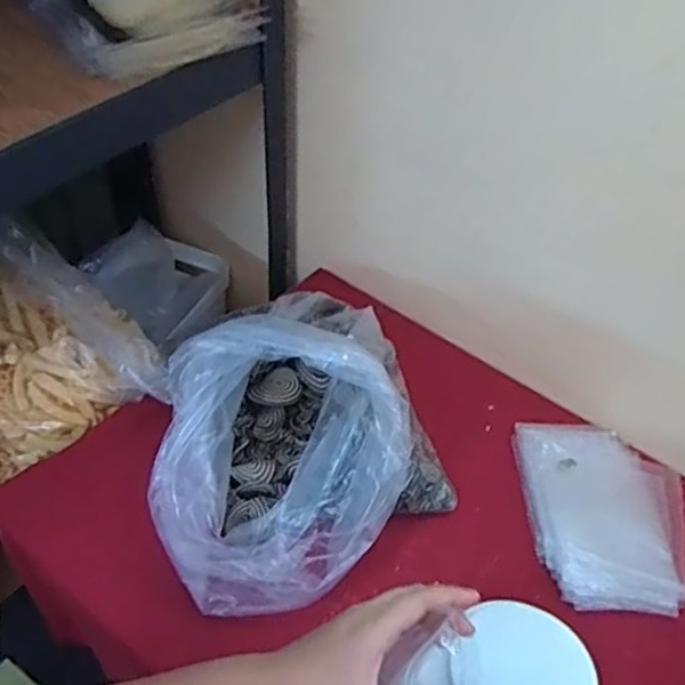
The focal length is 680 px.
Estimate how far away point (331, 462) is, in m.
0.571
